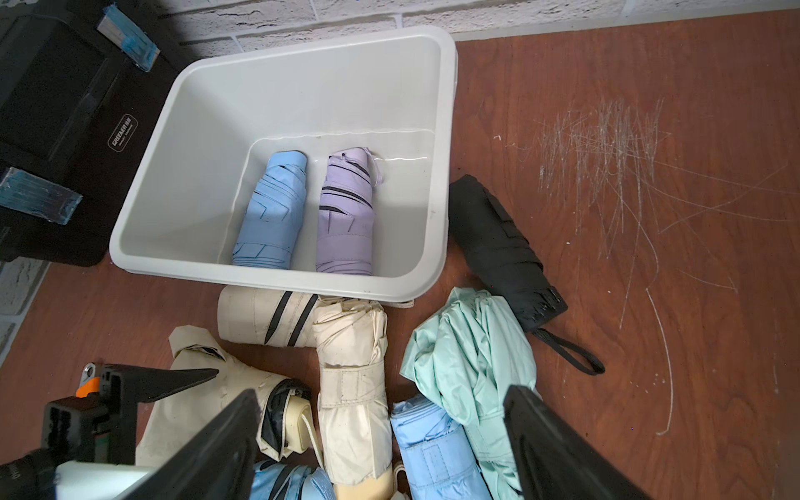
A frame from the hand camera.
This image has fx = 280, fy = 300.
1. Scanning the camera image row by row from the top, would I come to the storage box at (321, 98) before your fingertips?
Yes.
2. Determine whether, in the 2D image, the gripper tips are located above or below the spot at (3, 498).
In the 2D image, the gripper tips are above the spot at (3, 498).
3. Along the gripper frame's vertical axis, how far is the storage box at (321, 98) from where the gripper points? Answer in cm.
Shift 8.5 cm up.
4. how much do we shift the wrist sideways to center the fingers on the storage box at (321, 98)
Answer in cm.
7.5 cm left, approximately.
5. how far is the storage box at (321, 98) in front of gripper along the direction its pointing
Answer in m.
Roughly 0.283 m ahead of the tips.
